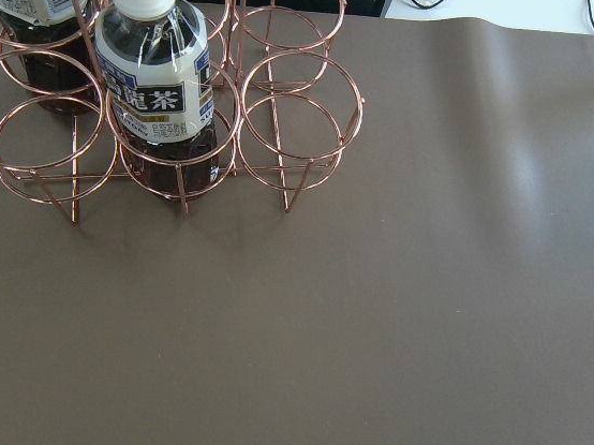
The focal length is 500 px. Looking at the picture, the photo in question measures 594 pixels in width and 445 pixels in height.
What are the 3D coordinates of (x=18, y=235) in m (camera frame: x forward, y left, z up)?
(0.404, 0.222, -0.010)

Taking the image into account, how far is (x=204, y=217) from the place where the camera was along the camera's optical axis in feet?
1.426

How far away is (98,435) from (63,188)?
0.199 metres

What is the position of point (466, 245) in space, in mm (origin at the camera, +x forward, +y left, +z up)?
(471, -162, -22)

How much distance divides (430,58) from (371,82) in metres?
0.076

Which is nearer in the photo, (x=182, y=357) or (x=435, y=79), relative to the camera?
(x=182, y=357)

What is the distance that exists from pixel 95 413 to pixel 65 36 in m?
0.272

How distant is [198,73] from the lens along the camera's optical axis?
11.37 inches

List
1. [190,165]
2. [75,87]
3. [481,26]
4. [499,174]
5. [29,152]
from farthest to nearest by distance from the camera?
[481,26] > [499,174] > [29,152] > [75,87] > [190,165]

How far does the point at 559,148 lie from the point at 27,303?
52.5cm

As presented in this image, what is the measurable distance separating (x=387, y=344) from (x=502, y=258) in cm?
14.5

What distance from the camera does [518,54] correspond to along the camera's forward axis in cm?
55.3

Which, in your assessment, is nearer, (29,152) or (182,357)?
(182,357)

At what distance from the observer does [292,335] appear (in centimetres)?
41.7

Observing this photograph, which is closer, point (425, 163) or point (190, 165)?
point (190, 165)

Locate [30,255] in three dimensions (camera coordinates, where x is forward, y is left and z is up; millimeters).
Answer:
(401, 211, -26)

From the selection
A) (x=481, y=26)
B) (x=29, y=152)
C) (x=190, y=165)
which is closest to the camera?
(x=190, y=165)

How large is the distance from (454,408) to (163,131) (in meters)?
0.326

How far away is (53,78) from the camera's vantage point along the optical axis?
0.385 meters

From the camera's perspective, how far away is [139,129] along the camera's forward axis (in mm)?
318

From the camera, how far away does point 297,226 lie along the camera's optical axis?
17.60 inches

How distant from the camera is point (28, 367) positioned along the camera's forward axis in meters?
0.376

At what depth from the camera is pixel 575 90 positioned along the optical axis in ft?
1.811
